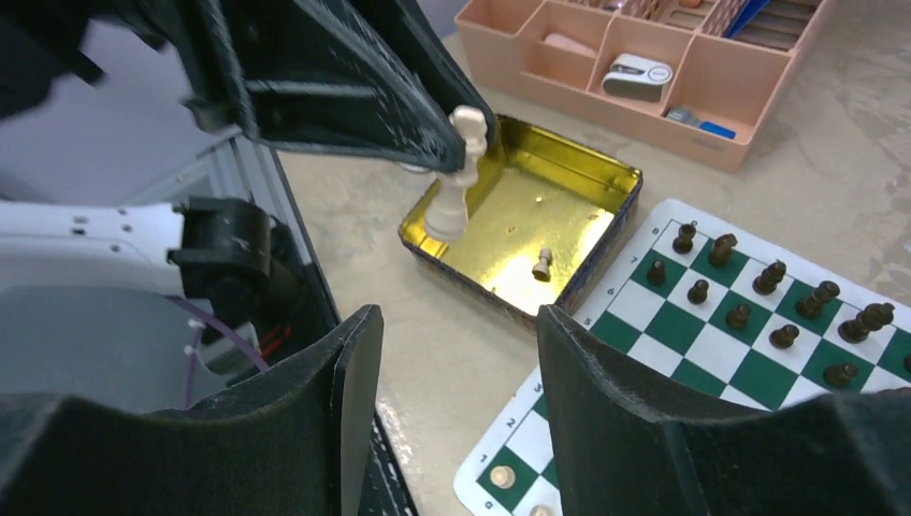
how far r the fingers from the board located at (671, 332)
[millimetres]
303 millimetres
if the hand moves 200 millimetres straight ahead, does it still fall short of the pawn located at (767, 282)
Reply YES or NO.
NO
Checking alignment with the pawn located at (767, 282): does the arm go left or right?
right
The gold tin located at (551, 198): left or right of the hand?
right
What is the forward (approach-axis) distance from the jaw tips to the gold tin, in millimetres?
270 millimetres
